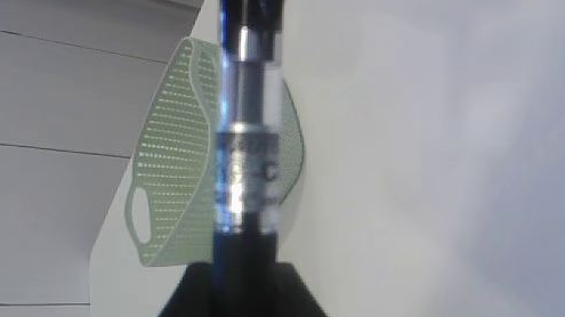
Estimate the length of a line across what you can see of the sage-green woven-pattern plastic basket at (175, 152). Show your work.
Physical span ~ 19.7 cm
Edges: (166, 264), (176, 50)
Apparent span = sqrt((176 - 166)**2 + (264 - 50)**2) = 214 px
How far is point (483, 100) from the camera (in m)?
0.305
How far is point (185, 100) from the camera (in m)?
0.562
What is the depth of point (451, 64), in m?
0.328
